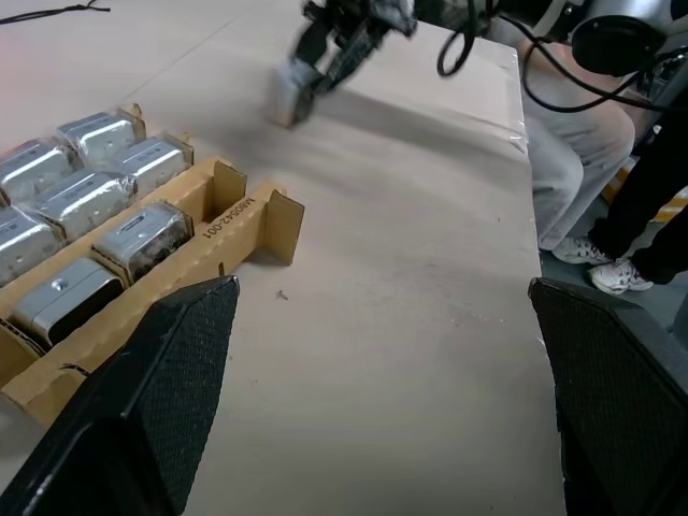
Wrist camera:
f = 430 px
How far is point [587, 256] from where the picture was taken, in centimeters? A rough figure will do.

~149 centimeters.

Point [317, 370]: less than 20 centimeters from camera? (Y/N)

N.

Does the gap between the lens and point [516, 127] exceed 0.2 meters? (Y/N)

Y.

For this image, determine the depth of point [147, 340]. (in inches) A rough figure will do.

~3 inches.

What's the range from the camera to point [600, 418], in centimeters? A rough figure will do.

~7 centimeters.

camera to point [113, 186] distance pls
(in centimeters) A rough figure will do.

~24 centimeters.

